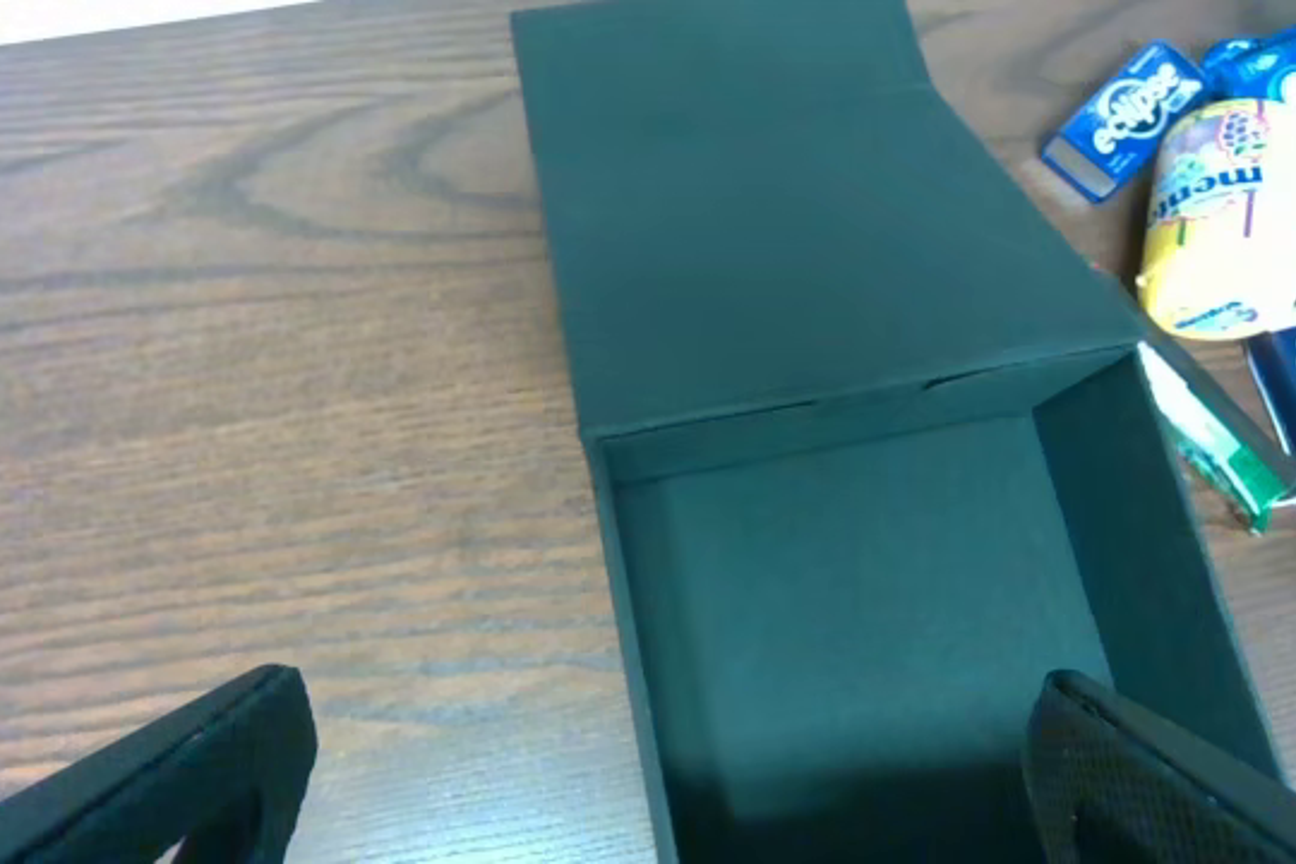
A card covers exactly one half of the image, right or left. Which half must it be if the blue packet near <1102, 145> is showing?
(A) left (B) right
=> A
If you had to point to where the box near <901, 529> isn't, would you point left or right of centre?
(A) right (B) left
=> B
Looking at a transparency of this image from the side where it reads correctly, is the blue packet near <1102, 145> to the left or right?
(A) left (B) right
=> B
